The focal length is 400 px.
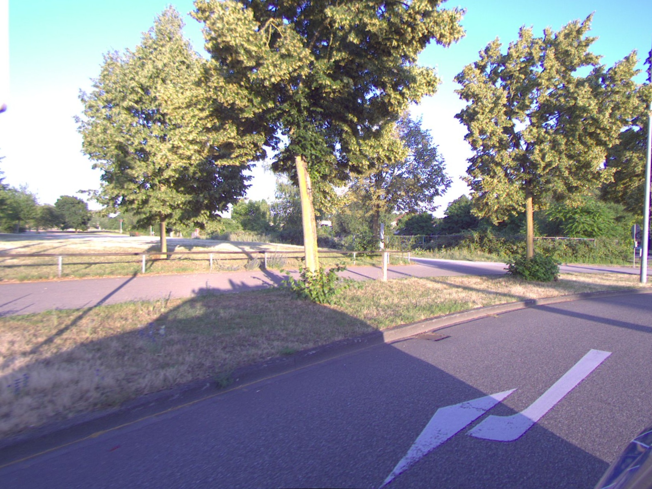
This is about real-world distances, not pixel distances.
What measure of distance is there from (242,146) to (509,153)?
10.0 metres

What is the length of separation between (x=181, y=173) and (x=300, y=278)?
7.13 m

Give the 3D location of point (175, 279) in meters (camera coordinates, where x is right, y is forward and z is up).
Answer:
(-4.25, 11.32, -0.95)

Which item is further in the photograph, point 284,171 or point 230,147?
point 284,171

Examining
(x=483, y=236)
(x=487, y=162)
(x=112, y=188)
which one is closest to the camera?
(x=112, y=188)

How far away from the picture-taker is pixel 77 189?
1277cm

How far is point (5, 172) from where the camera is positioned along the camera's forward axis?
3166cm

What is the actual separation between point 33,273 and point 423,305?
32.0 feet

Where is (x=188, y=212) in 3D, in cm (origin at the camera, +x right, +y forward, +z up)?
(-475, 1382, 108)

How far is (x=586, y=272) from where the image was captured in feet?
62.9

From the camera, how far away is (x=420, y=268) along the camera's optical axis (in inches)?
694

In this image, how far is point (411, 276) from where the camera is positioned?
1424 centimetres

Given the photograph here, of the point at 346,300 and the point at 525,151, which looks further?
the point at 525,151

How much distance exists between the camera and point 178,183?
1467 centimetres

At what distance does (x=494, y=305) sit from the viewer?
351 inches

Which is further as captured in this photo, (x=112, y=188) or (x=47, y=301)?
(x=112, y=188)

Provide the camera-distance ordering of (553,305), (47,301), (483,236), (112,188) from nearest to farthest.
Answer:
(47,301), (553,305), (112,188), (483,236)

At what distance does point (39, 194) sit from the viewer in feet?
214

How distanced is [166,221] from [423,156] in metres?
14.2

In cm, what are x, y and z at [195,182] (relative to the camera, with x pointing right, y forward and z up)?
(-426, 1313, 194)

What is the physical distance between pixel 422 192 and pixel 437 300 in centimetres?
1082

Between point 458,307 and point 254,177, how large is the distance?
419 inches

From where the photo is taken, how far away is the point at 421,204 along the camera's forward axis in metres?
20.6
